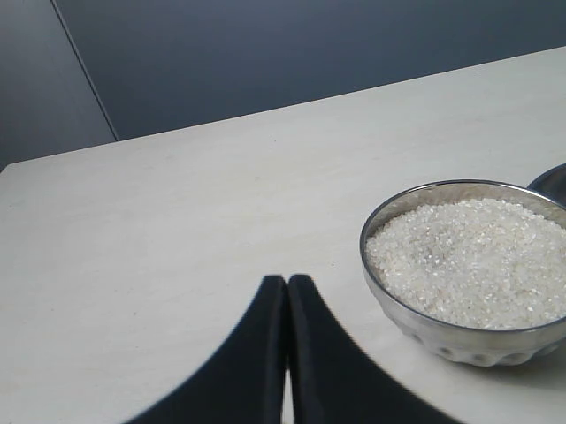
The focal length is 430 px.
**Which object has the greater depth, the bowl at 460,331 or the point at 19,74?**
The point at 19,74.

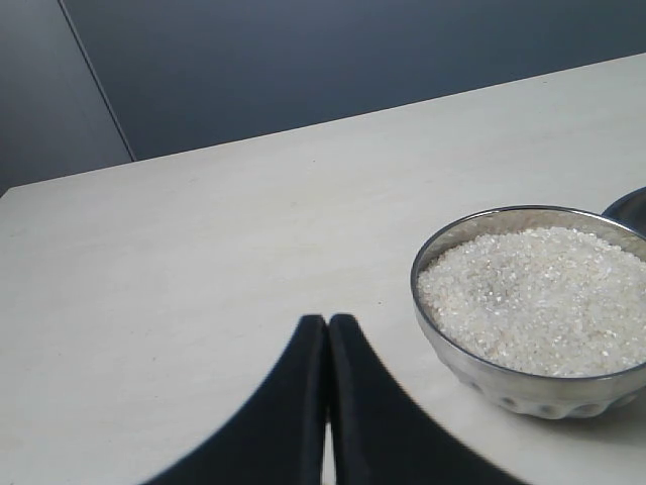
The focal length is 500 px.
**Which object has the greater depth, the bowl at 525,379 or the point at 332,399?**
The bowl at 525,379.

